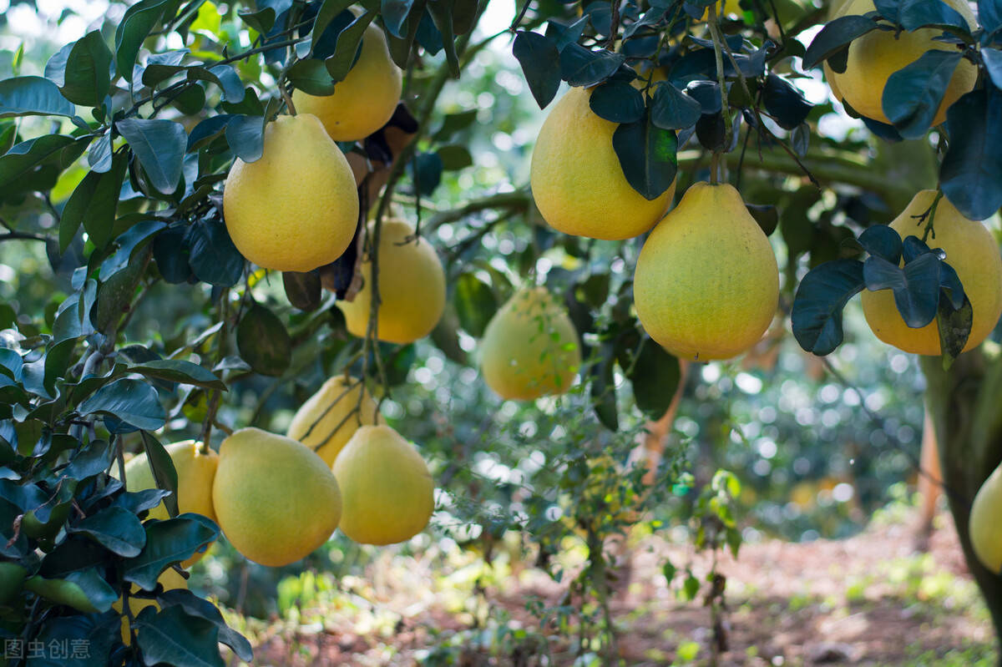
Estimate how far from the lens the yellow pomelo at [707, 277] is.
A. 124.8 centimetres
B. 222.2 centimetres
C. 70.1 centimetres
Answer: A
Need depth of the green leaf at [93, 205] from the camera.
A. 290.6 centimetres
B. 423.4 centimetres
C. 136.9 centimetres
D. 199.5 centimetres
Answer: C
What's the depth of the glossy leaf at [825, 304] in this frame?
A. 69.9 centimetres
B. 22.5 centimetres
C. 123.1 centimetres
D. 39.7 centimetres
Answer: C
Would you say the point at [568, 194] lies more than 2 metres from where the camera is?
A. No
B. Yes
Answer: A
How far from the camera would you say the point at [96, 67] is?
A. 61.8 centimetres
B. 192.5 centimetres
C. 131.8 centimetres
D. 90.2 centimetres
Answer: C
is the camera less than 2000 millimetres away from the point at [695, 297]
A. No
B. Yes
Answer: B
